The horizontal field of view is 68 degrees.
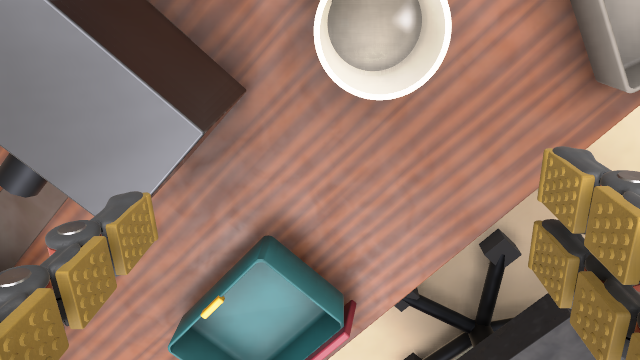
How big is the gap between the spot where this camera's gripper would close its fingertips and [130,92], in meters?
0.185

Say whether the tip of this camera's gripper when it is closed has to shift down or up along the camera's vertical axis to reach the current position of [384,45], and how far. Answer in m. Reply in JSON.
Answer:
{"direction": "up", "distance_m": 0.124}

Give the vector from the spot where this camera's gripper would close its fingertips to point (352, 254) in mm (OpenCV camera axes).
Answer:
(26, 65, 317)

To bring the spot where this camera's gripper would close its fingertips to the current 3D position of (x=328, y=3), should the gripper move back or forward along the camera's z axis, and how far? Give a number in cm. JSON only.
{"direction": "forward", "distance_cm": 17.5}

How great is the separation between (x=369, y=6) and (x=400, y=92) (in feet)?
0.347

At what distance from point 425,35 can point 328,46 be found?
0.252 ft

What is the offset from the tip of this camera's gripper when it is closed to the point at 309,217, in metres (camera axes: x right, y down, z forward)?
(-0.018, 0.026, 0.304)

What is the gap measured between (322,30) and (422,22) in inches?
3.90

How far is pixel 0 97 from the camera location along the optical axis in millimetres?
297

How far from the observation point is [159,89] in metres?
0.297

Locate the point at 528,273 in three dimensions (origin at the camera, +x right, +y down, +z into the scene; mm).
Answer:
(588, 264, 1350)

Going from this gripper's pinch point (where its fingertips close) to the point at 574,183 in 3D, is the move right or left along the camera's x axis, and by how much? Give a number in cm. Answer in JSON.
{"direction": "right", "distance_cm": 6.4}

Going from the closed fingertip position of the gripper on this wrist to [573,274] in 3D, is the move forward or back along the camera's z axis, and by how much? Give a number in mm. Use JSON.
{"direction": "back", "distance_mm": 25}

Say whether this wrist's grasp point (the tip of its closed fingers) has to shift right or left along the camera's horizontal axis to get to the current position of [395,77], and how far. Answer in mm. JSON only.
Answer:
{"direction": "right", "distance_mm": 51}

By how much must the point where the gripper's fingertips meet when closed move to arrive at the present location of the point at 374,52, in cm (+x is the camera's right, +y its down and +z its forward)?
(3.9, -11.9, 23.7)

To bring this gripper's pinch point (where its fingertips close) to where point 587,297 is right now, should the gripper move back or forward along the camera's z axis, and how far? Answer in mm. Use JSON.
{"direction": "back", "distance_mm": 39}

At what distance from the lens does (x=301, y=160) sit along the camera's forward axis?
451 mm

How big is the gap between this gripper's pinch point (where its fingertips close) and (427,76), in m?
0.186

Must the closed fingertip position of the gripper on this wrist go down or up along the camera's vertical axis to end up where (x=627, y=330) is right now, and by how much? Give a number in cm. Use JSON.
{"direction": "down", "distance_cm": 2.6}

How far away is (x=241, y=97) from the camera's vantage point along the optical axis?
0.432 metres
